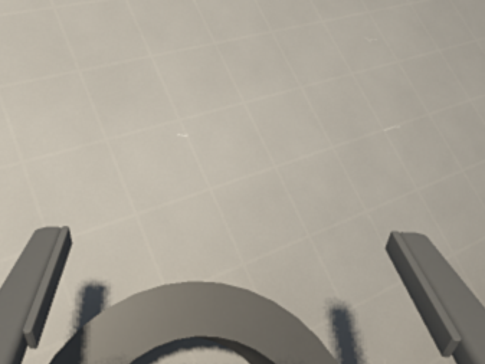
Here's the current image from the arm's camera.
Input: Left of the end effector or right of it, where's the roll of tape near column 275, row 353? Format: JSON
Output: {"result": "right"}
Input: Left of the end effector or right of it, where's the spot at column 311, row 74? Format: JSON
Output: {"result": "right"}
Input: would 0.05 m of forward travel leave the gripper short of the spot at column 311, row 74
Format: JSON
Output: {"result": true}
